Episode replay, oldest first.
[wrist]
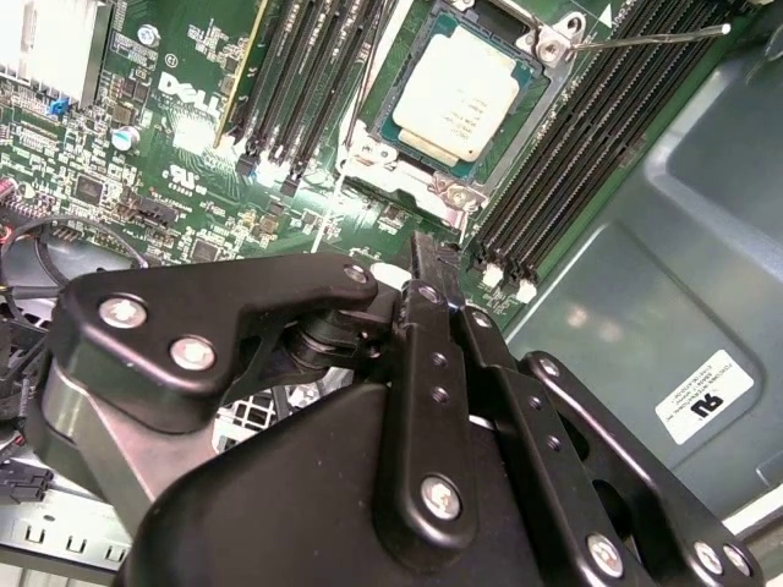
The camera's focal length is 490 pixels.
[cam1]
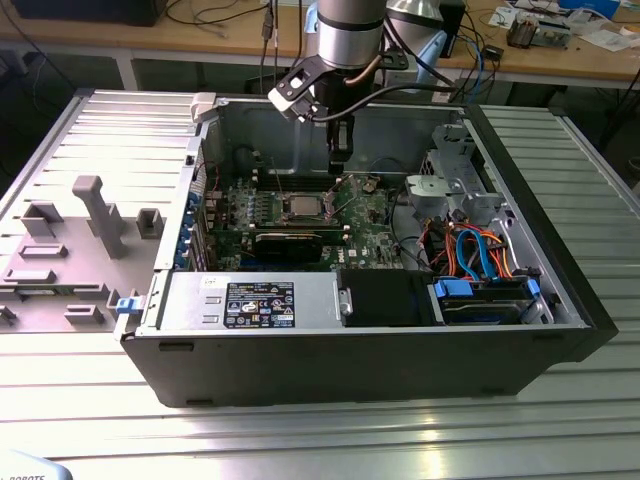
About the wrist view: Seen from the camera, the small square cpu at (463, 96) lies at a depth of 198 mm.
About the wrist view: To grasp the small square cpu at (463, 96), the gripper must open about 42 mm.
